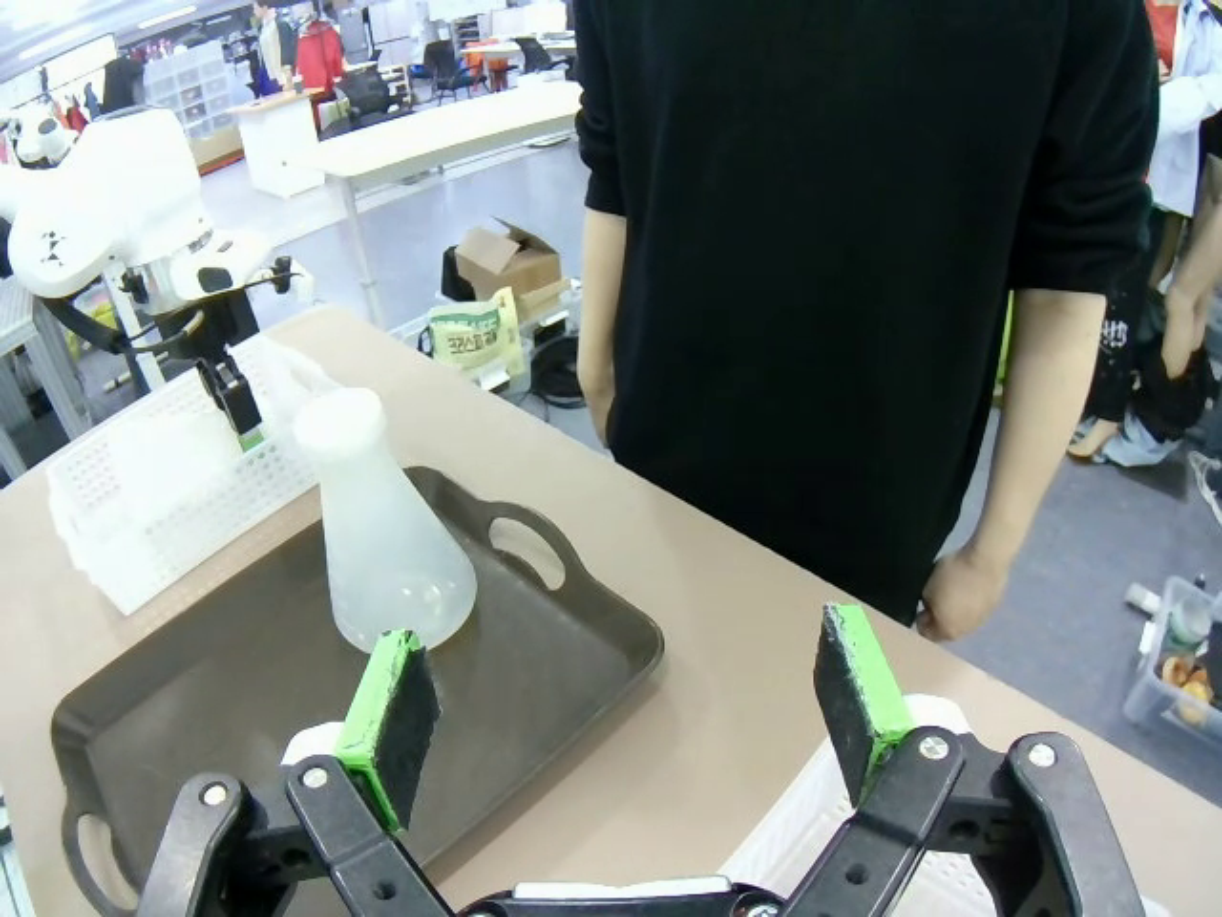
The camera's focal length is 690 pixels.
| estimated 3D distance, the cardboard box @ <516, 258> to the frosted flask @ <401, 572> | 1.996 meters. |
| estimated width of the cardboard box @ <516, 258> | 0.325 meters. |
